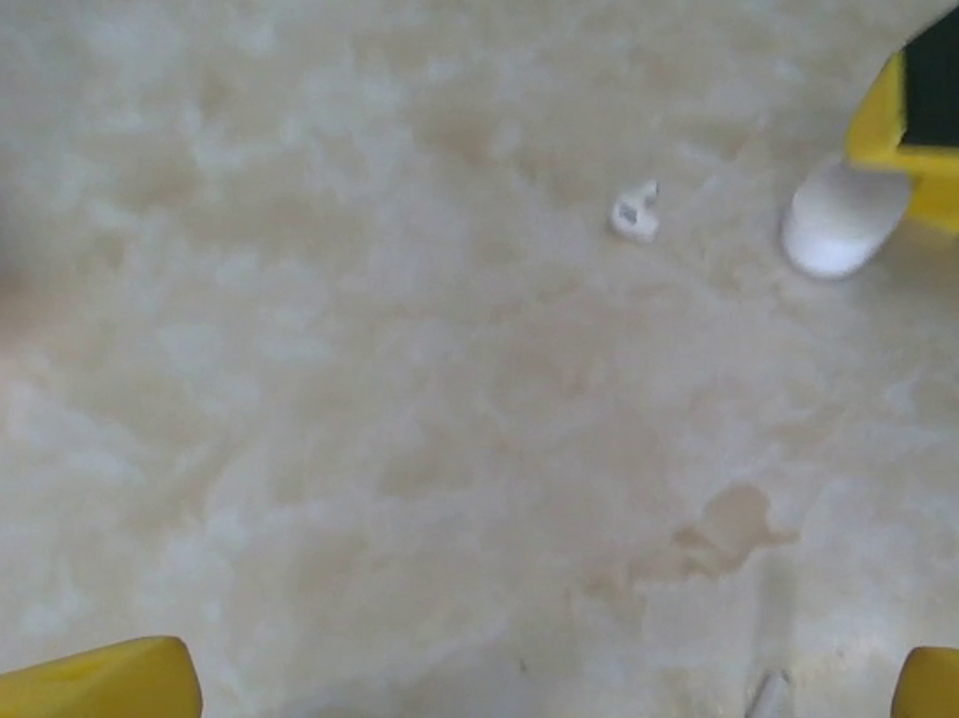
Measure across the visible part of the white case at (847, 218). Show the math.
Physical span ≈ 4.2 cm
Edge pixels: (794, 192), (888, 239)
Span in the image = √((888 - 794)² + (239 - 192)²) = 105 px
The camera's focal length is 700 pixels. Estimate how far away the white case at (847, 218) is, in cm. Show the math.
Depth = focal length · physical span / span in the image = 700 · 4.2 / 105 = 28.0 cm
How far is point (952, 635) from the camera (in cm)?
23.6
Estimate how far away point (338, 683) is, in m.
0.22
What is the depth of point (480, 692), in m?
0.22
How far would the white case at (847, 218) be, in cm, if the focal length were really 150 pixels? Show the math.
Depth = focal length · physical span / span in the image = 150 · 4.2 / 105 = 6.0 cm
